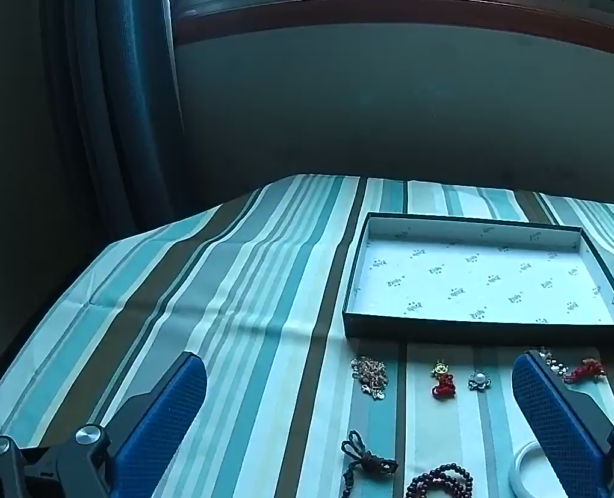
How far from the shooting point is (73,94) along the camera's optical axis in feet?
2.33

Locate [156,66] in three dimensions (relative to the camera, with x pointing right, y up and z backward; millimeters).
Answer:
(-389, 449, -791)

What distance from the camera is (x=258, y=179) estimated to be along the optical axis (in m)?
1.06

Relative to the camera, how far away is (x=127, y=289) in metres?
0.48

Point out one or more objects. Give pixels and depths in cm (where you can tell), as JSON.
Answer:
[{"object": "red charm", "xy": [442, 386], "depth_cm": 30.1}, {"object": "white bangle", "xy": [534, 478]}, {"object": "shallow dark box", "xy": [486, 331], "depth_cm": 32.5}, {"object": "cord", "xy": [373, 464]}]

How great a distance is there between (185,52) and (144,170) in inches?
14.14

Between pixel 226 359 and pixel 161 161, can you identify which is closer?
pixel 226 359

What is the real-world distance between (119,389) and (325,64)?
0.81 m

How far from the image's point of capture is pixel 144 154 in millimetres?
817

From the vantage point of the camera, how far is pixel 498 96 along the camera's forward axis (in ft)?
2.50

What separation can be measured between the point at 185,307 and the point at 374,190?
1.391 feet

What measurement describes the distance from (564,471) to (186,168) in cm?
104.5

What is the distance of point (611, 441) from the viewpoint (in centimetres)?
5.3

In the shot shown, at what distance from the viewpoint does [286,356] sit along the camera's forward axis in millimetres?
365

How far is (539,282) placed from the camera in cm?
40.3

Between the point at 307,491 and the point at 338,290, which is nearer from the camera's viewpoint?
the point at 307,491

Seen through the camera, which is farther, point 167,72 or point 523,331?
point 167,72

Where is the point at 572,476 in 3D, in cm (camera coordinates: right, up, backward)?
(6.1, -5.6, -5.9)
